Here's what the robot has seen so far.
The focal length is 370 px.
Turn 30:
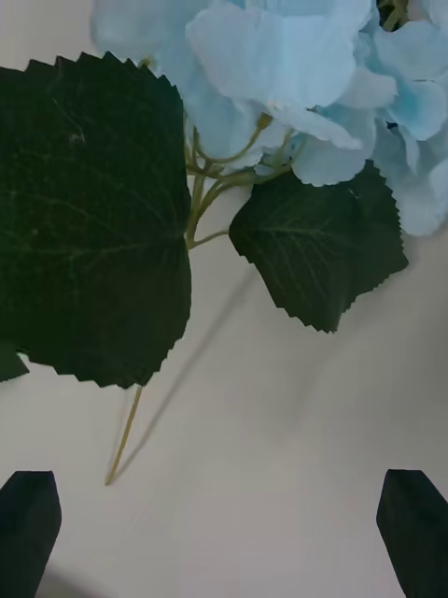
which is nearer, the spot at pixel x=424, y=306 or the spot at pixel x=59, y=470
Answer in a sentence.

It looks like the spot at pixel x=424, y=306 is nearer.

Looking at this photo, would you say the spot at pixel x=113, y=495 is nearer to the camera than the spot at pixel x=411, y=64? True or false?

False

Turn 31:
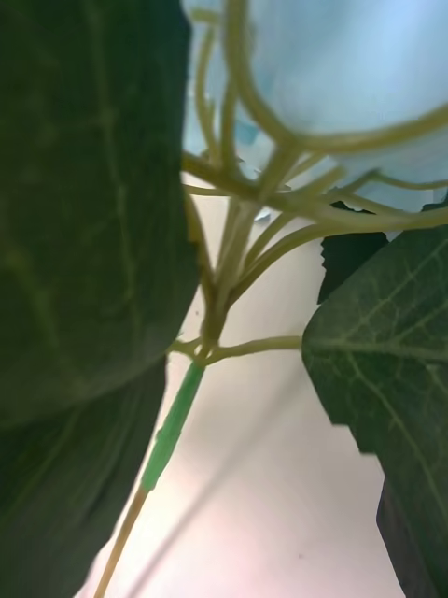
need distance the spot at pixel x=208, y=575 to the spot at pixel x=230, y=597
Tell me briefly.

0.013m or so.

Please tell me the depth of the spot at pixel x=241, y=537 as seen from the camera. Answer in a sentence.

It's about 0.150m away.

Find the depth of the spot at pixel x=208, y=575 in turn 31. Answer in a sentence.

I'd estimate 0.153m.

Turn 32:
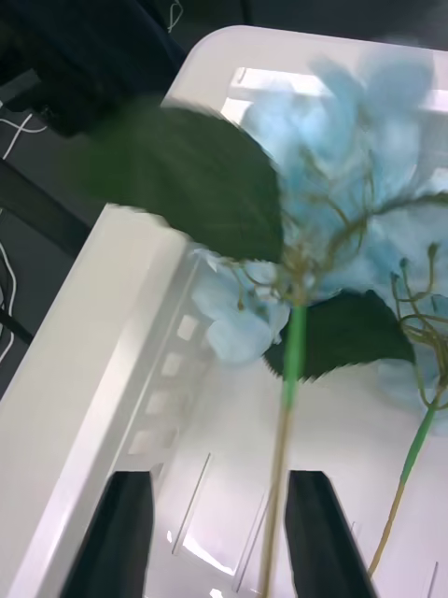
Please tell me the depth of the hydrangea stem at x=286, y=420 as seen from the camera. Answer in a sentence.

The depth is 0.266m.

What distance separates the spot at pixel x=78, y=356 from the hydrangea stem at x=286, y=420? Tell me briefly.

Around 0.191m.

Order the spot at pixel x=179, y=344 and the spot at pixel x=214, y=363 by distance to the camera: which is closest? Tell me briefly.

the spot at pixel x=179, y=344

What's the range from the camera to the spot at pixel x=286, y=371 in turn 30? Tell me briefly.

Maybe 0.245m.

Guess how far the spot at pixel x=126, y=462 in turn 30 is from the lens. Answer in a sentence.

Its depth is about 0.266m.

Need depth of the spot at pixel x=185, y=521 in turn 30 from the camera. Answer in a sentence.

The depth is 0.265m.

